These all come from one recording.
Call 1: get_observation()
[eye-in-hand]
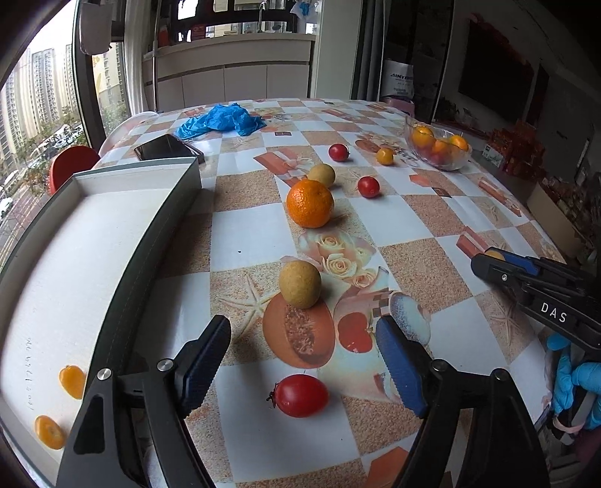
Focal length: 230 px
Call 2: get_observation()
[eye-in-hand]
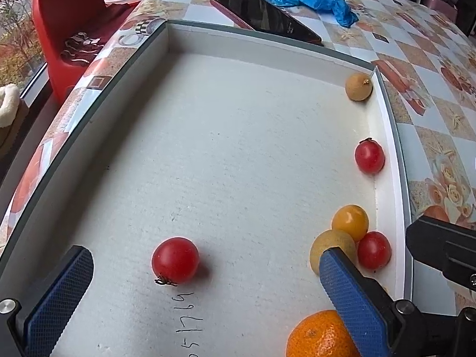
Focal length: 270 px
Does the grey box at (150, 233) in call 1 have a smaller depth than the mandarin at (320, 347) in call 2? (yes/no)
No.

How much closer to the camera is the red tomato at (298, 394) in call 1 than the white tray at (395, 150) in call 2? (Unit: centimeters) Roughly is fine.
7 cm.

